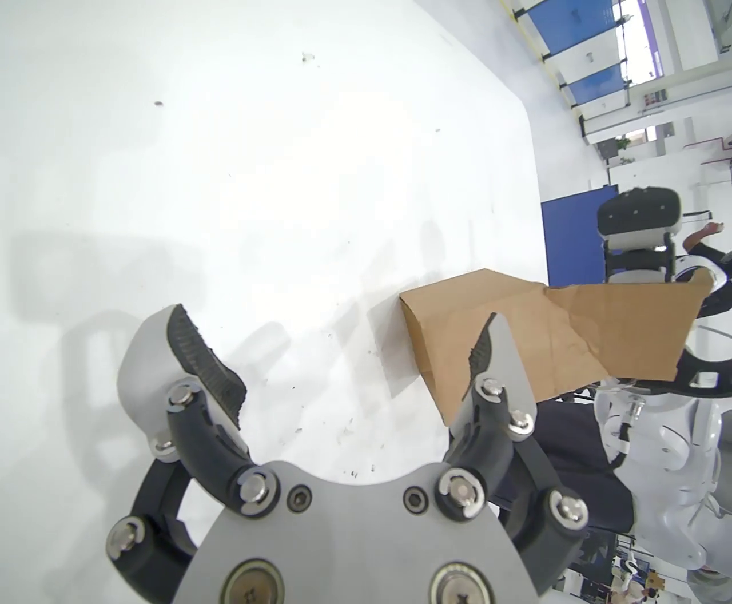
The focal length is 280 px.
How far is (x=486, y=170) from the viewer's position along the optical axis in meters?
0.395

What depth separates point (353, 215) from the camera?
0.210 meters

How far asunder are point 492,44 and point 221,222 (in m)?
3.404

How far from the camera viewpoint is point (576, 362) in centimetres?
18.5

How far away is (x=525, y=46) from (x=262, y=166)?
184.75 inches

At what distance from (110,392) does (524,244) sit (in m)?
0.592

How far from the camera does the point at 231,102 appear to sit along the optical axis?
14.8 cm

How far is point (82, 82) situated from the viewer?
0.339 feet

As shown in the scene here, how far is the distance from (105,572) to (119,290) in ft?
0.403

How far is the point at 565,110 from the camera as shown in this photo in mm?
4179

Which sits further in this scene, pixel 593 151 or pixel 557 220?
pixel 593 151

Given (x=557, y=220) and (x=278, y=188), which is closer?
(x=278, y=188)

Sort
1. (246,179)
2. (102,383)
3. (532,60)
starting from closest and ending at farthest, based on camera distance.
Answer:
(102,383)
(246,179)
(532,60)

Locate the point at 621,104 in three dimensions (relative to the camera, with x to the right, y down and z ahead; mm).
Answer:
(4636, -3561, 4264)

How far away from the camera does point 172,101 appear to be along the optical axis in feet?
0.421

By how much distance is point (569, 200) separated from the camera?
3.900ft

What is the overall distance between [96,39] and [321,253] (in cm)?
15.0

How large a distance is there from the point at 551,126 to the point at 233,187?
4875 mm

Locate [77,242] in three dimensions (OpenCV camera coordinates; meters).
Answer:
(-0.114, -0.027, 0.104)

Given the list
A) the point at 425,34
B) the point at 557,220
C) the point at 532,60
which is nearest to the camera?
the point at 425,34

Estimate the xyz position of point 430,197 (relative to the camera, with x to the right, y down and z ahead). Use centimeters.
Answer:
(7.9, -11.7, 28.7)

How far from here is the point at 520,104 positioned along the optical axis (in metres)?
0.528

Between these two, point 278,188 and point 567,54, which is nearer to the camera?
point 278,188
